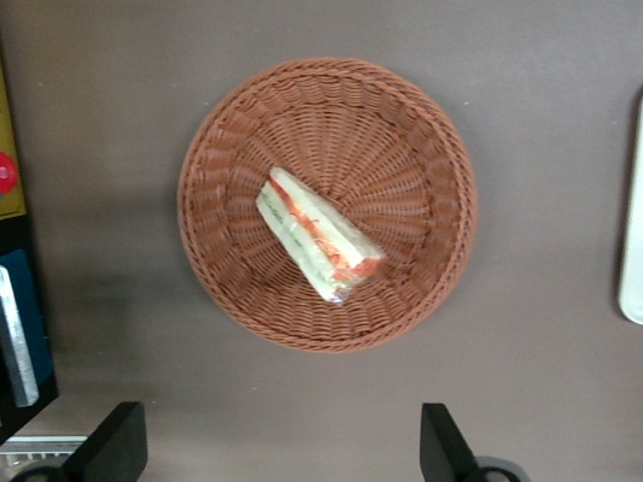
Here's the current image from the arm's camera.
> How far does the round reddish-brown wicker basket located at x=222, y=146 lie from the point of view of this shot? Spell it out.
forty-seven centimetres
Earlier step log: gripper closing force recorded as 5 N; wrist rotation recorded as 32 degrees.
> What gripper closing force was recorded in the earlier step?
5 N
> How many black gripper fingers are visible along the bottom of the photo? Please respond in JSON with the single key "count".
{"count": 2}
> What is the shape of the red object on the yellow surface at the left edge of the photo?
Round
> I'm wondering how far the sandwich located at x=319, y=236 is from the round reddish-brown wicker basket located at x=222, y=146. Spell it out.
fourteen centimetres
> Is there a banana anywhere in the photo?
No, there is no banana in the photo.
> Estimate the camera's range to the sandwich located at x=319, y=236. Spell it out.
forty-two centimetres
